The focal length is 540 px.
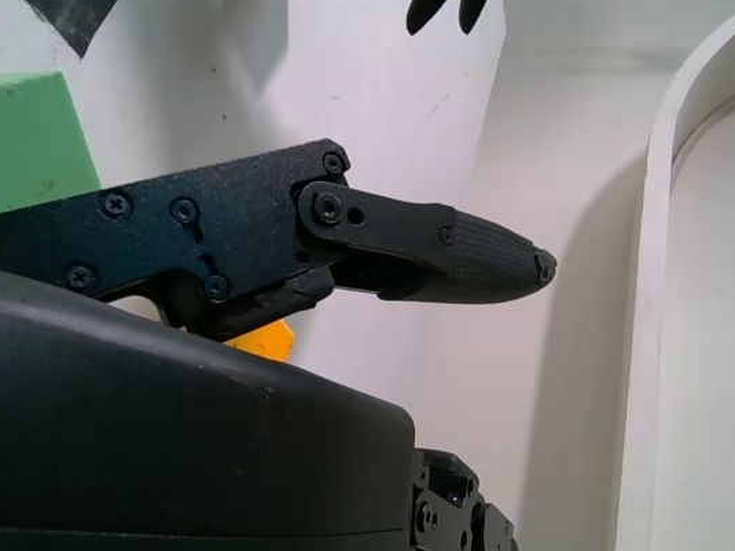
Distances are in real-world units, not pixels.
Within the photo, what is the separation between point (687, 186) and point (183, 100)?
601mm

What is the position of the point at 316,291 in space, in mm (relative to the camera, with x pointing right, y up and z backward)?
(-8, -3, -89)

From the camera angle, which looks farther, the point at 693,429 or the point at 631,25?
the point at 631,25

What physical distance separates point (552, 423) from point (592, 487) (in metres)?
0.07

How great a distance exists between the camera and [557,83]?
2.594 ft

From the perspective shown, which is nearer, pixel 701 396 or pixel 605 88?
pixel 701 396

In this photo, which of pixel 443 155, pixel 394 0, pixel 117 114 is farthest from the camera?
pixel 443 155

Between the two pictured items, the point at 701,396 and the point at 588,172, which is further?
the point at 588,172

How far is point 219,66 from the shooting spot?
27.1cm

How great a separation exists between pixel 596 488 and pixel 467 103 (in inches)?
19.03

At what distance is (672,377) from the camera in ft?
1.78

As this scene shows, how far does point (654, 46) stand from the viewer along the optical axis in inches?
30.17

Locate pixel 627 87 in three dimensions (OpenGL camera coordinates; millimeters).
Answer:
(362, 262, -748)

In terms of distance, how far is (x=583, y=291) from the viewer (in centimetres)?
63.3

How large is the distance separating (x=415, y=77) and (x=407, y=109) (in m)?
0.04

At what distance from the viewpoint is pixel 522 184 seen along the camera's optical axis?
0.73 meters

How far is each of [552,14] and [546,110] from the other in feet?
0.66

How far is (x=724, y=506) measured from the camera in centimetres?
48.6

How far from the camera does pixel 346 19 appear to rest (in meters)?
0.39

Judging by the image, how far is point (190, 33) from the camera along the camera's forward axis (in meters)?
0.25

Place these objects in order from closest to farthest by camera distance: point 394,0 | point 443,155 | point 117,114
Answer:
point 117,114, point 394,0, point 443,155

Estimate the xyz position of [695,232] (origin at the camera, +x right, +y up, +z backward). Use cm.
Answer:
(37.2, 4.8, -60.6)

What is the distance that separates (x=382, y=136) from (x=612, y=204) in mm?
360
